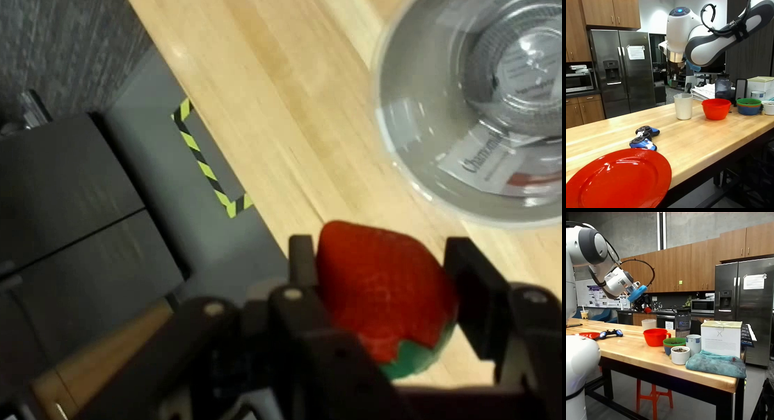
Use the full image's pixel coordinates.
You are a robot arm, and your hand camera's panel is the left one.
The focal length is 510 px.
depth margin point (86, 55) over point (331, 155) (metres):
1.894
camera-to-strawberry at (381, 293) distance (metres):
0.142
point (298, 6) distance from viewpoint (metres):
0.359
